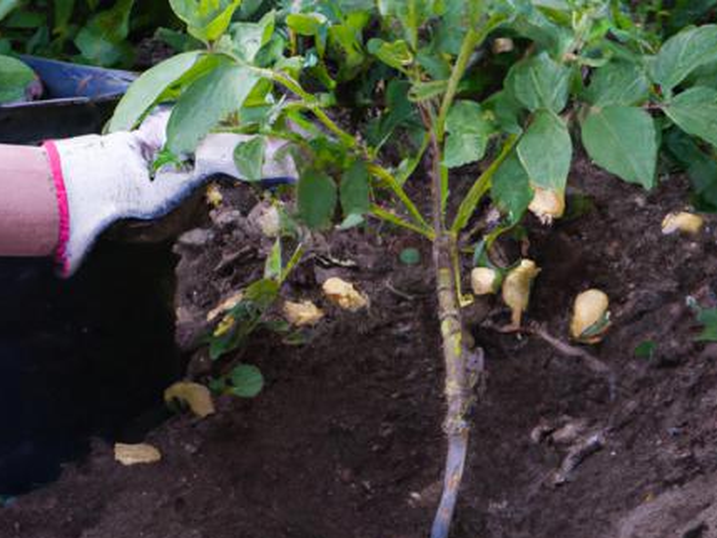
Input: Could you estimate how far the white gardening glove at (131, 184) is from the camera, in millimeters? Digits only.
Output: 1600
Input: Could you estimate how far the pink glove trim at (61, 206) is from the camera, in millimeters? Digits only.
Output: 1572
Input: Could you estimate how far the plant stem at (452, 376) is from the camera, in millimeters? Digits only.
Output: 1617
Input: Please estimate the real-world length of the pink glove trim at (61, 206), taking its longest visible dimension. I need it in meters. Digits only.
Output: 0.114
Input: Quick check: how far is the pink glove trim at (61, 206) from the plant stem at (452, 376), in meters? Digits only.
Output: 0.363
